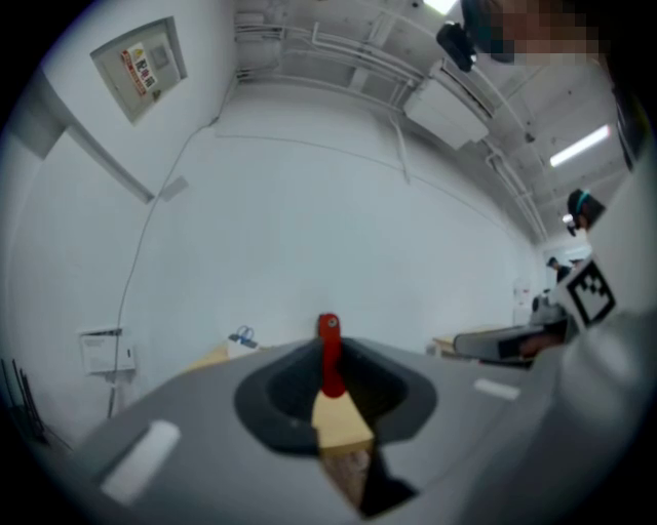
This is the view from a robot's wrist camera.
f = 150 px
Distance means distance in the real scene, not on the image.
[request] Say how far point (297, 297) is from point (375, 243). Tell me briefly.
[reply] Best guess: 583 millimeters.
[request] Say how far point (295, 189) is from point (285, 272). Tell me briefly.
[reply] Best guess: 516 millimeters.
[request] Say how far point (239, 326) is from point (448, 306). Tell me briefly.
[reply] Best guess: 1464 millimeters.
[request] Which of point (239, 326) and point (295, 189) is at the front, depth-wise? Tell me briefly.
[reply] Should be point (239, 326).
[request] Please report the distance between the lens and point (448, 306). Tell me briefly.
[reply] About 1055 millimeters.
